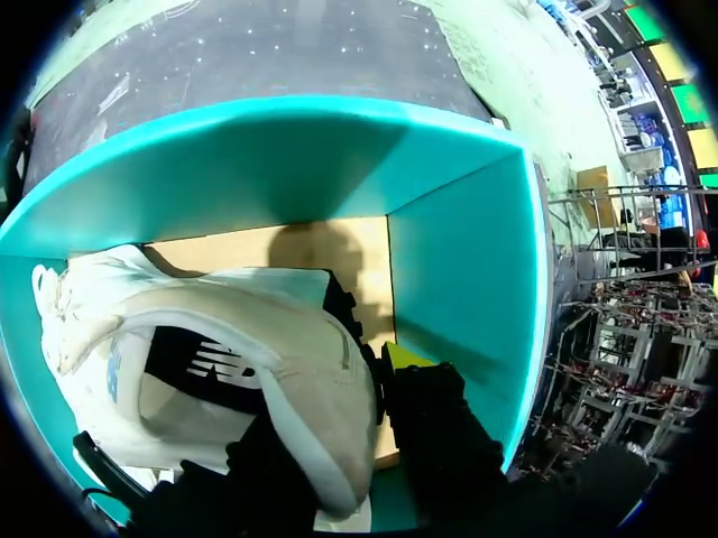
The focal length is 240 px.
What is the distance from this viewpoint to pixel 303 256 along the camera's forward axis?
0.566 feet

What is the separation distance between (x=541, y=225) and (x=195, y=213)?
5.85 inches

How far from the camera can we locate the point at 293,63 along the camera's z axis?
885 mm

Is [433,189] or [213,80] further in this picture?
[213,80]

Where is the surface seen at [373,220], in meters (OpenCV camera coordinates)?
(0.009, -0.030, 0.186)

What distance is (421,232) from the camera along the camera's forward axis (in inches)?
5.52

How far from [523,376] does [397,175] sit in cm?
9.6

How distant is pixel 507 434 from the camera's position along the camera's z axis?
0.070 metres

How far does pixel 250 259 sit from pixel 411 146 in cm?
14.2

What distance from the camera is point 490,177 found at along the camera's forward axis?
8.0cm

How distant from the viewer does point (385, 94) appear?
1017 millimetres

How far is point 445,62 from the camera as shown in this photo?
1.140m

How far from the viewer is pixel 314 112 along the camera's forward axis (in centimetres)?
4.5

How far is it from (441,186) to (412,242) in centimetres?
4.9

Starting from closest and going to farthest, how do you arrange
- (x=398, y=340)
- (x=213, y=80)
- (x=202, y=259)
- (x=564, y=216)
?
(x=202, y=259) < (x=398, y=340) < (x=213, y=80) < (x=564, y=216)

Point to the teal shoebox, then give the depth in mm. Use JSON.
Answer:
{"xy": [460, 281], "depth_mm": 108}

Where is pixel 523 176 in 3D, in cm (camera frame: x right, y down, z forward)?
(5.6, -2.8, 6.5)

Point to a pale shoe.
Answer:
[259,371]

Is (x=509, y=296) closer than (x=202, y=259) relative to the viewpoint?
Yes
